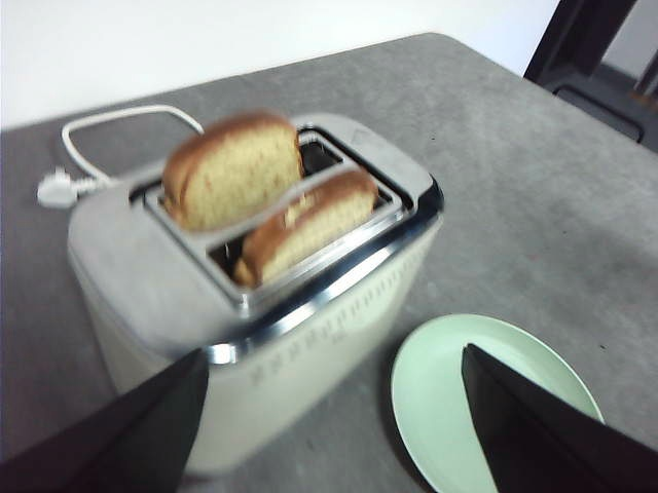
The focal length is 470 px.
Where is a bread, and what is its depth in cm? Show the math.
Pixel: (233, 168)
Edges: (166, 207), (296, 132)
Apparent size = √((296 − 166)² + (207 − 132)²) = 150 px
Physical size ≈ 10.3 cm
Distance = focal length × physical size / apparent size = 470 × 10.3 / 150 = 32.3 cm
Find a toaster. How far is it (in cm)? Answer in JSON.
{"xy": [284, 339], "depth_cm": 26.5}
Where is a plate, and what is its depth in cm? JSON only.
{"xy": [430, 405], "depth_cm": 43.6}
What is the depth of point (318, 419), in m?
0.412
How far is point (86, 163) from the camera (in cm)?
54.4
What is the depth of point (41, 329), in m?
0.422
